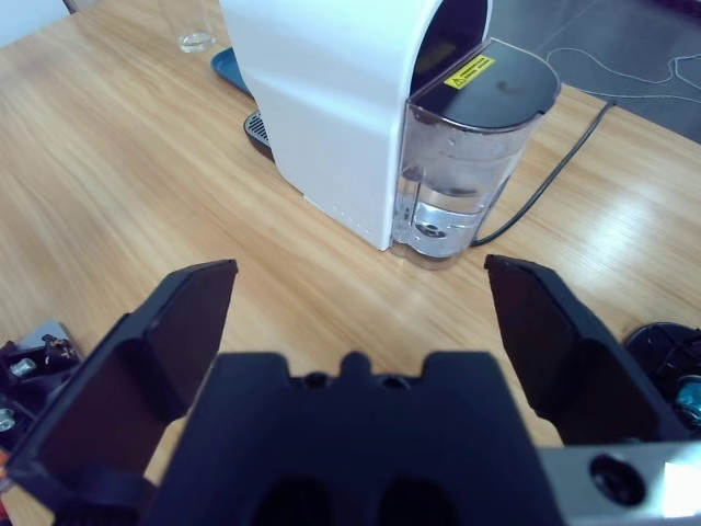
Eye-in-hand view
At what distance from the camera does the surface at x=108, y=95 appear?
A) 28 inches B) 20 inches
B
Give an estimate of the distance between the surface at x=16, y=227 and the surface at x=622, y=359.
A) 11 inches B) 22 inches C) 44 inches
B
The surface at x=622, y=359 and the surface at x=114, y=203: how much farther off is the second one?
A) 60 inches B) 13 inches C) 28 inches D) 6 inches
B
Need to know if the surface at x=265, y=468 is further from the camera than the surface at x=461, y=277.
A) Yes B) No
B
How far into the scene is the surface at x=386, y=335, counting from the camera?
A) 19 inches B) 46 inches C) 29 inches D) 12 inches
D
